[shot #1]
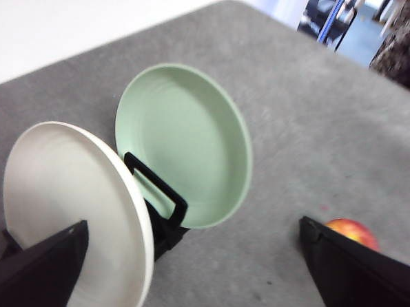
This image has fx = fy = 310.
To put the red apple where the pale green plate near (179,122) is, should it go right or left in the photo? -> Left
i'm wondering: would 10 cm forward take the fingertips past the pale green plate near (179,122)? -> No
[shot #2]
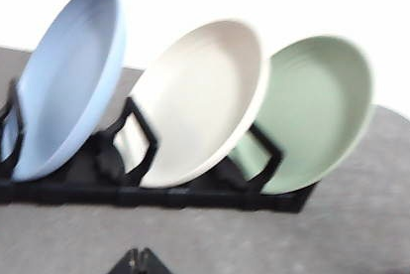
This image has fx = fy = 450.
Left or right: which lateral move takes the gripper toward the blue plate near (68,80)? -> Left
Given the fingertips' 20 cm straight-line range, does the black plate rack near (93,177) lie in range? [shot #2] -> No
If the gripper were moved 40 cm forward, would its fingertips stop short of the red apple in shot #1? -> No
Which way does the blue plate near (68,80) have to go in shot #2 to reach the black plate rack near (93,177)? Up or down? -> Down
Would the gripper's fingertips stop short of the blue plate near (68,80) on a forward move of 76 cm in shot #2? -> No
